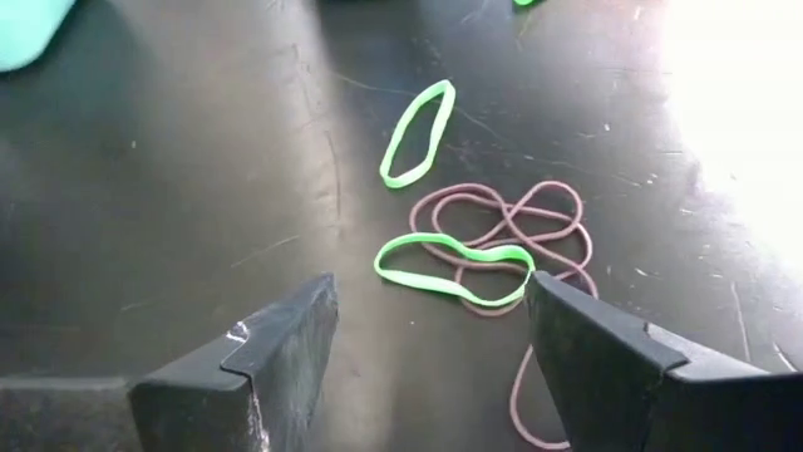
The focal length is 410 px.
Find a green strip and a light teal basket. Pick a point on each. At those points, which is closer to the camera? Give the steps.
Green strip: pixel (442, 88), depth ≈ 25.8 cm
Light teal basket: pixel (38, 24), depth ≈ 31.7 cm
Compare the depths: 25.8 < 31.7
Closer: green strip
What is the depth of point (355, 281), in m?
0.200
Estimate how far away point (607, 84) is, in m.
0.249
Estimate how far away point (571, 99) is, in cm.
24.5
